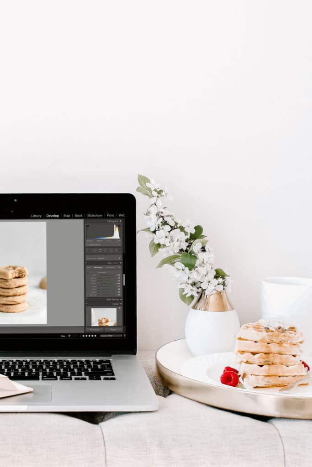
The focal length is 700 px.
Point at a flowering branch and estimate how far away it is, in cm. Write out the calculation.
Pixel: (180, 246)
Edge pixels: (137, 177), (210, 293)
Apparent span = √((210 − 137)² + (293 − 177)²) = 137 px
Actual span ≈ 20.0 cm
Distance = focal length × actual span / apparent span = 700 × 20.0 / 137 = 102.2 cm
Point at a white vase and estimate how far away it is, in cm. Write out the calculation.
Pixel: (211, 325)
Edge pixels: (203, 354), (222, 290)
Apparent span = √((222 − 203)² + (354 − 290)²) = 67 px
Actual span ≈ 9.5 cm
Distance = focal length × actual span / apparent span = 700 × 9.5 / 67 = 99.3 cm
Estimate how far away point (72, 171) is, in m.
1.106
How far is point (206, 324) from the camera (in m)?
0.987
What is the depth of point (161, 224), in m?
1.022
